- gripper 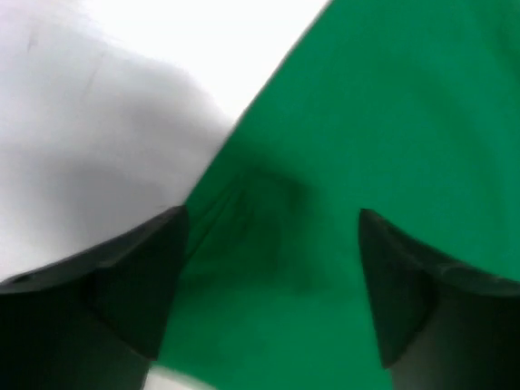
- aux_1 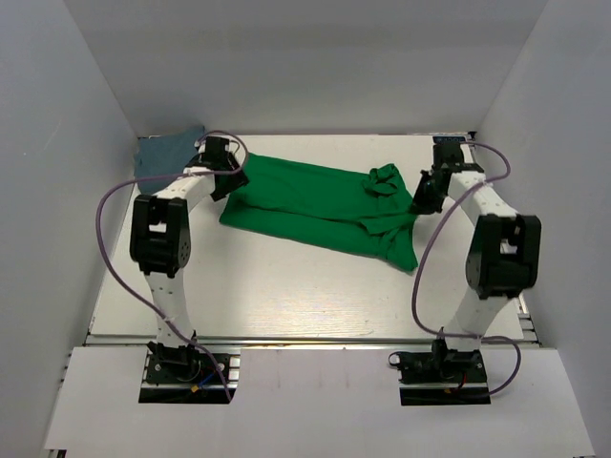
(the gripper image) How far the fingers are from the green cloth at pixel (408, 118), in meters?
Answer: From the end effector fingertips to the green cloth at pixel (408, 118) it is 0.10 m.
